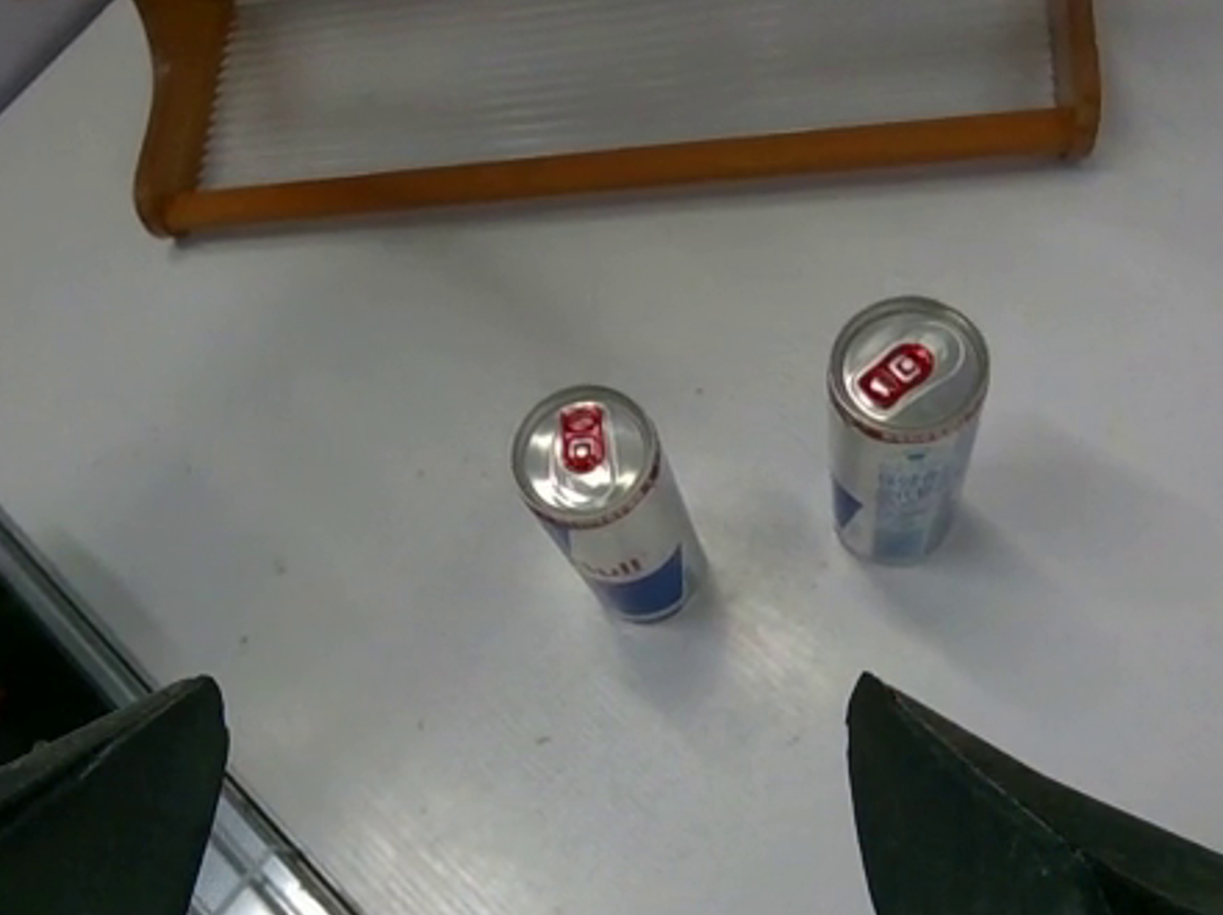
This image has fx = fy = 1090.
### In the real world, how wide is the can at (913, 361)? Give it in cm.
4.8 cm

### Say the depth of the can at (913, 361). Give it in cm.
35.9 cm

